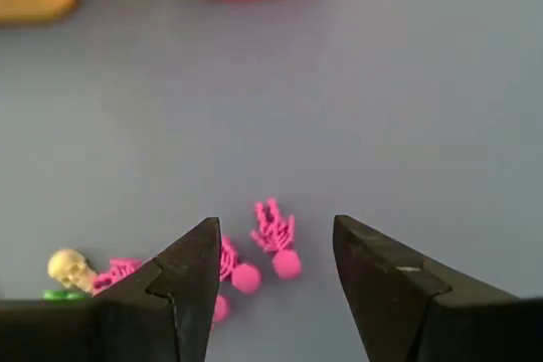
Does reaching the cream skull at (72,266) mean moving the hand left or right? Tell me briefly. Answer: The answer is left.
how far ahead of the gripper tips is the cream skull at (72,266) along its axis
(in cm) Tell me briefly. Answer: Approx. 3.3 cm.
For the cream skull at (72,266), give the up-or-down offset from the gripper's boresight in the wrist image. (in cm) Tell me briefly. Answer: Moving 3.7 cm down aligns it.
